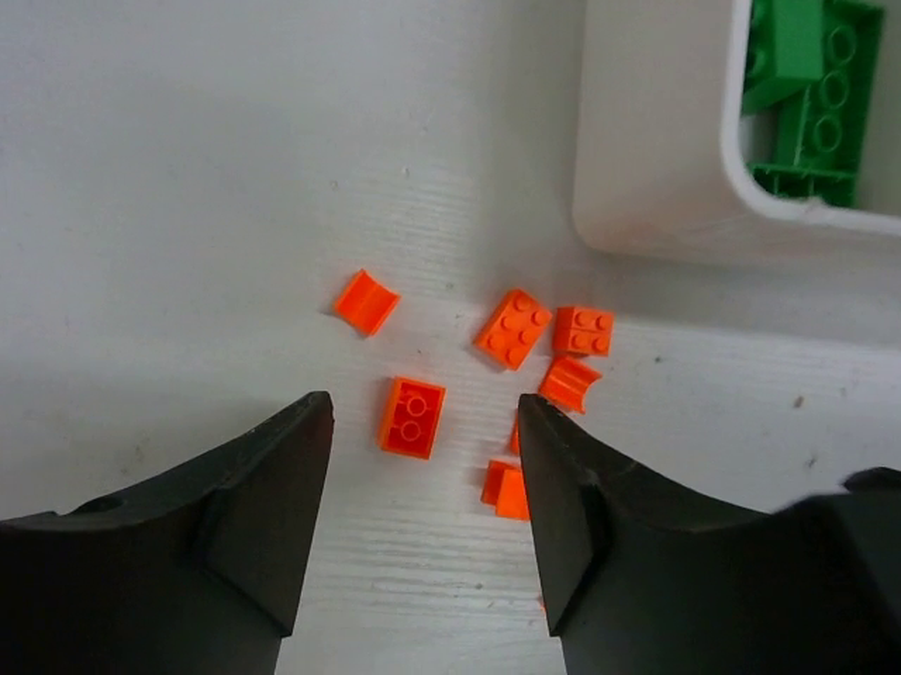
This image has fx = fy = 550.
Q1. Which way, right or left in the camera's view, would the small orange lego at <521, 319> move if kicked on the side turned away from the green lego at <783, 63>?
A1. Right

Q2. If the small orange lego at <521, 319> drifted to the left in the image and the green lego at <783, 63> didn't move, would the two get closer horizontally?
A2. No

